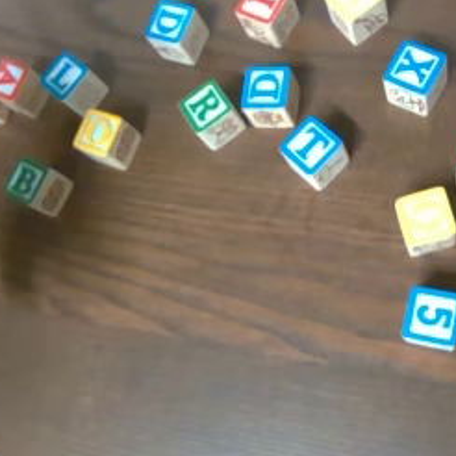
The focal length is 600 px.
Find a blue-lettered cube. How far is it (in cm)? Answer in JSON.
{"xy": [432, 325], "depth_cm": 33.7}
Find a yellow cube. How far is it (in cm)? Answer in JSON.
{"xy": [423, 206], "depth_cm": 35.1}
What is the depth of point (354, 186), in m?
0.40
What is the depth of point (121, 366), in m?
0.41
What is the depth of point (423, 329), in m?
0.34
